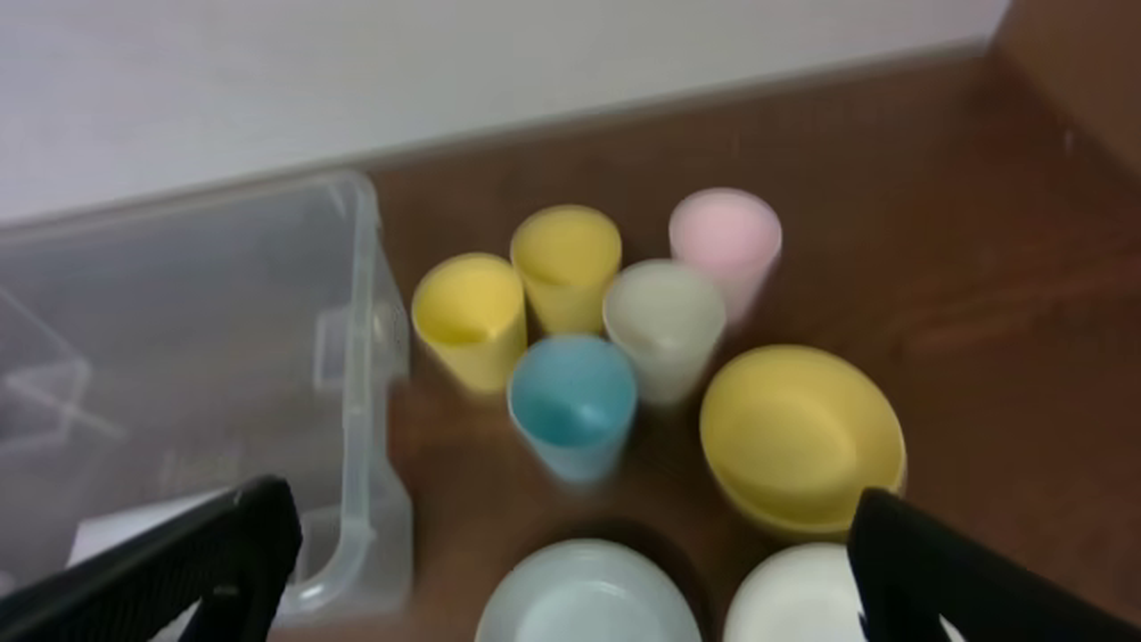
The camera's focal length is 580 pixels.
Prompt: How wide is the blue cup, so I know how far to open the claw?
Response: About 7.2 cm

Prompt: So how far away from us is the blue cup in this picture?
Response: About 37.7 cm

